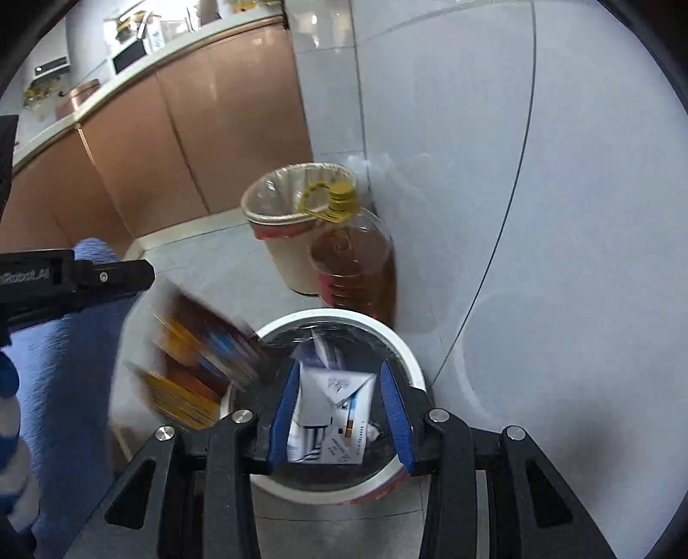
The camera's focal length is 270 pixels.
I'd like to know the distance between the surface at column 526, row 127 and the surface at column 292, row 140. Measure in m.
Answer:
0.852 m
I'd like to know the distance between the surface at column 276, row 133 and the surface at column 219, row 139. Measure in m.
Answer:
0.200 m
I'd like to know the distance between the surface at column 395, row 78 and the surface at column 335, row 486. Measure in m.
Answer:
0.490 m
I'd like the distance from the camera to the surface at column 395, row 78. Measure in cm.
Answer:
24.7 cm
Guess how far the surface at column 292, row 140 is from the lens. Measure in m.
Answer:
0.764 m
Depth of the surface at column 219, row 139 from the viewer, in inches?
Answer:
28.0 in
